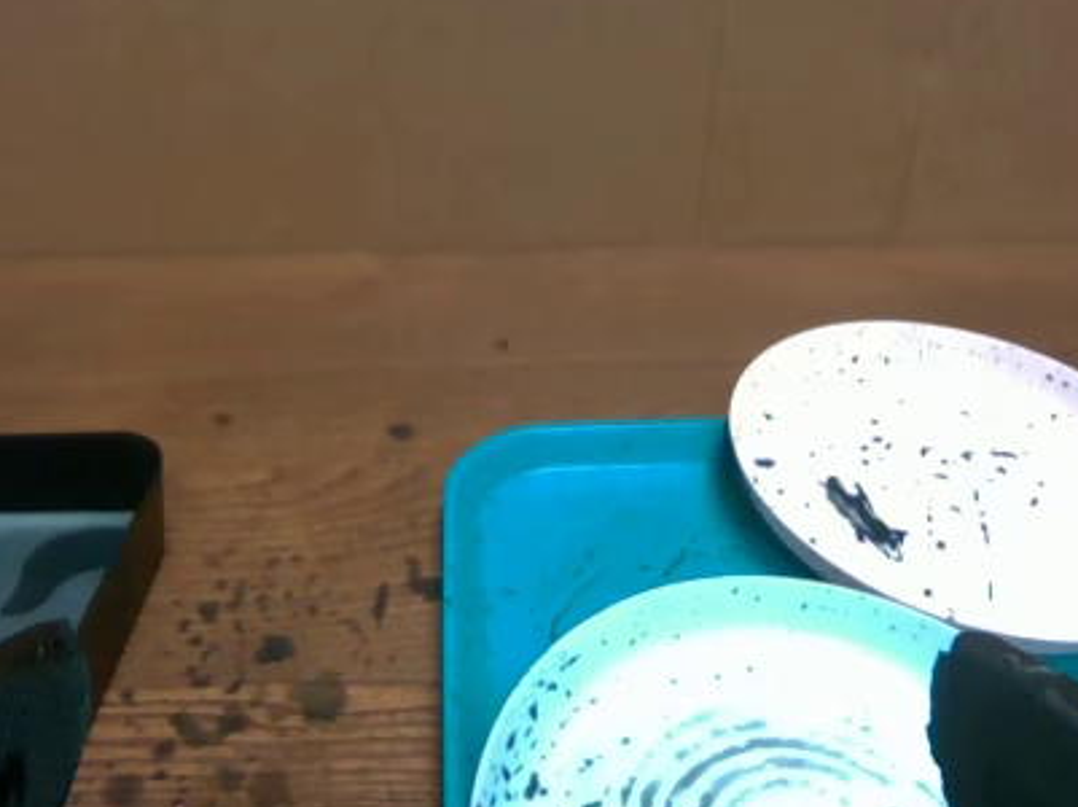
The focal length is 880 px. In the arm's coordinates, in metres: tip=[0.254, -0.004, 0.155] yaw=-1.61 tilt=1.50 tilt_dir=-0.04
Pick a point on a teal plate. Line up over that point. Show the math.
Teal plate: pixel (724, 724)
Where the gripper would land: below the picture
Offset right in the picture: about 0.070 m
Offset up in the picture: about 0.115 m
Picture right, in the arm's axes = (cos(yaw), sin(yaw)) = (cos(-1.61), sin(-1.61)) = (-0.039, -0.999)
Picture up, in the arm's axes = (-sin(yaw), cos(yaw)) = (0.999, -0.039)
Move = offset right * picture right + offset up * picture up = 0.070 * (-0.039, -0.999) + 0.115 * (0.999, -0.039) = (0.112, -0.074) m
New position = tip + move = (0.254, -0.004) + (0.112, -0.074) = (0.366, -0.078) m
Length of the move = sqrt(0.112^2 + (-0.074)^2) = 0.134 m
Lined up to begin with (within 0.02 m)? 0.134 >= 0.02, so no
